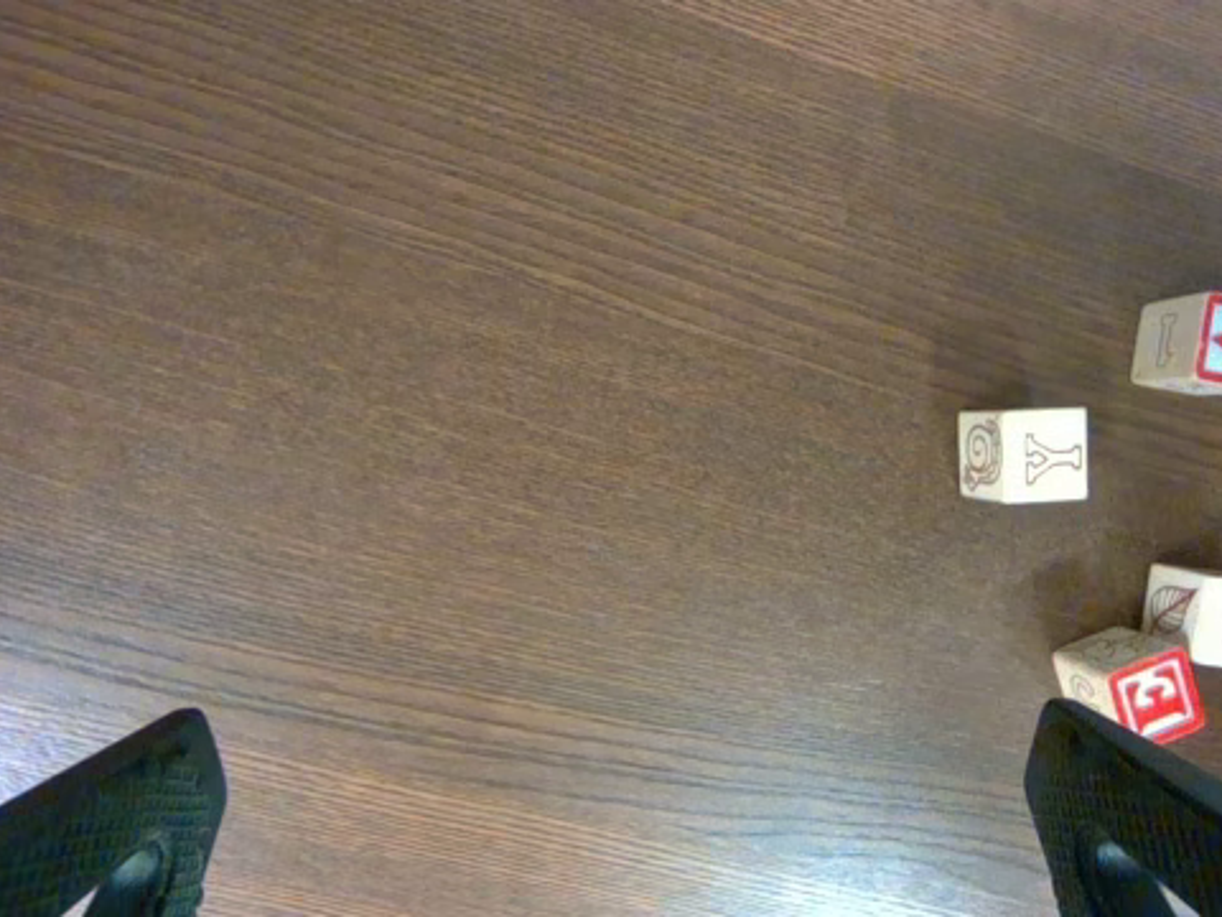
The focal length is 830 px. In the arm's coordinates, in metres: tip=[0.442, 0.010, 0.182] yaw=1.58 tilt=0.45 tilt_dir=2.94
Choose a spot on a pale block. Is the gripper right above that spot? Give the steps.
Pale block: pixel (1215, 612)
Spot straight below the gripper: (572, 550)
Gap right in the image ≈ 0.218 m
Gap up in the image ≈ -0.019 m
Image right, in the arm's axes = (cos(yaw), sin(yaw)) = (cos(1.58), sin(1.58)) = (-0.009, 1.000)
Image up, in the arm's axes = (-sin(yaw), cos(yaw)) = (-1.000, -0.009)
Move = gap right × image right + gap up × image up = 0.218 × (-0.009, 1.000) + (-0.019) × (-1.000, -0.009) = (0.017, 0.218) m
New position = tip + move = (0.442, 0.010) + (0.017, 0.218) = (0.459, 0.228) m
Distance to move = √(0.017² + 0.218²) = 0.219 m
Lined up (within 0.02 m)? 0.219 ≥ 0.02, so no
